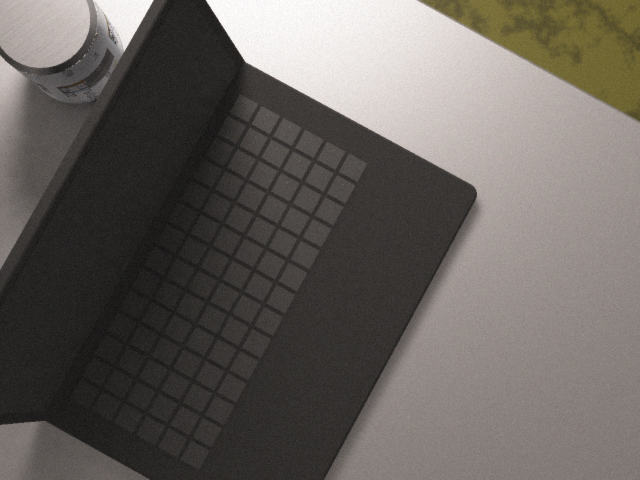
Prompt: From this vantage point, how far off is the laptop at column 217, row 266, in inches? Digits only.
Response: 32.3

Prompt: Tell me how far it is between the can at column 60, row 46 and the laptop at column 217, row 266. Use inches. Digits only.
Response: 7.9

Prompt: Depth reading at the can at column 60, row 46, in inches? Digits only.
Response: 28.9

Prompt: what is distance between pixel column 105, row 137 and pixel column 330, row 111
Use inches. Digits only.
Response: 8.8

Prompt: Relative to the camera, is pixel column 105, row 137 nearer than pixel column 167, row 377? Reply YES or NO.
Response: YES

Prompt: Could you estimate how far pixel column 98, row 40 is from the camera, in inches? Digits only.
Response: 29.5

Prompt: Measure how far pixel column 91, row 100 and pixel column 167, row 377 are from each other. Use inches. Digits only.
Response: 8.7

